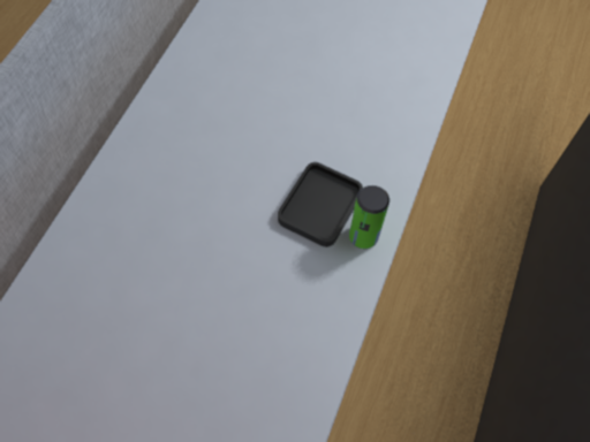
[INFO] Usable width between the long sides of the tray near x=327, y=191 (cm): 10
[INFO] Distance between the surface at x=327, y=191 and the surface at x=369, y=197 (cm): 16
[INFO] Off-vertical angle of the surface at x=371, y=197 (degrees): 90
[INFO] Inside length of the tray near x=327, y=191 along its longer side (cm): 13
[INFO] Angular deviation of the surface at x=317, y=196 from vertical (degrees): 90
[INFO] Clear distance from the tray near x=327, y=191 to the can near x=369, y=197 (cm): 1
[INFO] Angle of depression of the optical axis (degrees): 61
